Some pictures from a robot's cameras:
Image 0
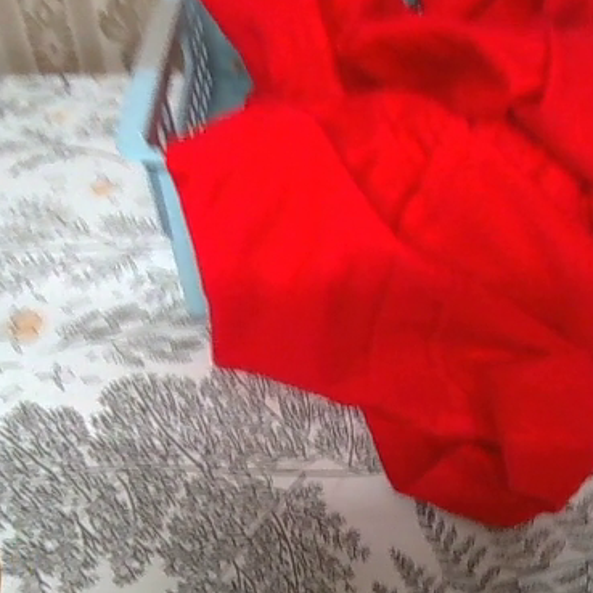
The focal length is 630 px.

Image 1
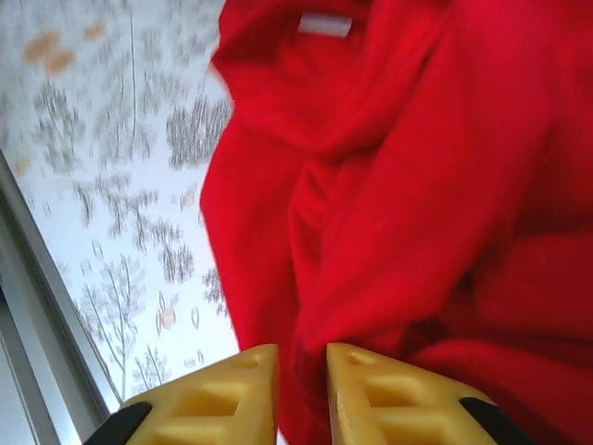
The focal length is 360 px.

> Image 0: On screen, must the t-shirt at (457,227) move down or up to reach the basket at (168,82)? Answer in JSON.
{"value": "up"}
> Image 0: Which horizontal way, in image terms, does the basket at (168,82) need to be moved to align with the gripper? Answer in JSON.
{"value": "right"}
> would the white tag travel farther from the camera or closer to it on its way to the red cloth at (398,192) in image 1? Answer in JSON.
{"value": "closer"}
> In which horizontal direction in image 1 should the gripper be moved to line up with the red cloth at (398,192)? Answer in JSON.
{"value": "right"}
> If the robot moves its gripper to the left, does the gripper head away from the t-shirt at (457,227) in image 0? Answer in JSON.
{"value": true}
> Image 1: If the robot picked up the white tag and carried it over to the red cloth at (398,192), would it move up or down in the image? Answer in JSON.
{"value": "down"}
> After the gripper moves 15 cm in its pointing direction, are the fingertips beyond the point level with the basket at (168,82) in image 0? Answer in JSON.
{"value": false}
